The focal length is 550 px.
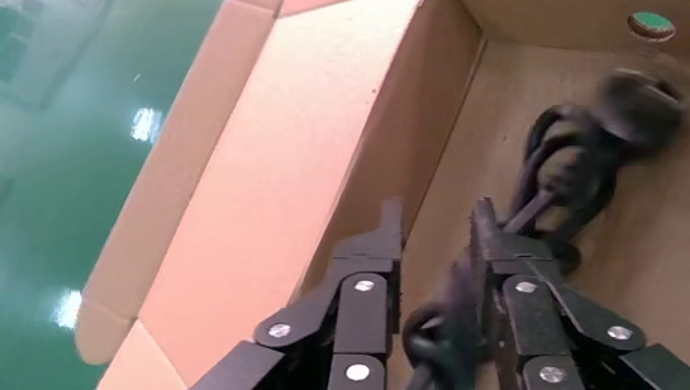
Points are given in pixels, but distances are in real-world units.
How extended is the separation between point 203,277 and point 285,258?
80mm

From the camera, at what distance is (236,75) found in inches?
15.88

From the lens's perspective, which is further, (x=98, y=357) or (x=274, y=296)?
(x=98, y=357)

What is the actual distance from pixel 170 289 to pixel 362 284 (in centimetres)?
26.4

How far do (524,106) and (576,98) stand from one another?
0.026 m

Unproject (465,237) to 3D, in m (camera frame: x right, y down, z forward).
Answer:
(0.060, 0.021, 0.267)

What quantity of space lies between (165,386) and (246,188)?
0.390 feet

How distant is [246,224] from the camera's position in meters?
0.317

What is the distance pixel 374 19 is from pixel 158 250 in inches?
8.36

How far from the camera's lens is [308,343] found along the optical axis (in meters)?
0.108

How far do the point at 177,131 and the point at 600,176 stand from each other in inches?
11.88

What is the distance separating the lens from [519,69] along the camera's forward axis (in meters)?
0.278

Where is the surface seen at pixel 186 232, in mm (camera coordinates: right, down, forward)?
(-102, 25, 371)

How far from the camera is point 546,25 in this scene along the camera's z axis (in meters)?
0.259

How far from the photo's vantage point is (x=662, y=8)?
20.9 cm

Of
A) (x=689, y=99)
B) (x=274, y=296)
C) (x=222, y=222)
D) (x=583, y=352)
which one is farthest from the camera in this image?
(x=222, y=222)

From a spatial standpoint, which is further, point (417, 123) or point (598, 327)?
point (417, 123)

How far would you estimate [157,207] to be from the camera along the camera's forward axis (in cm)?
40.0

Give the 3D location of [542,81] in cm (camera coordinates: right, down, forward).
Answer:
(9.9, -5.7, 26.8)

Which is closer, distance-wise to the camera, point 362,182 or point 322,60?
point 362,182

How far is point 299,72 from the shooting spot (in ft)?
1.111

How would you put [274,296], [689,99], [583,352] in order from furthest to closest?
1. [274,296]
2. [689,99]
3. [583,352]

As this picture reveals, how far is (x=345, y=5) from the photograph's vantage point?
1.066 feet
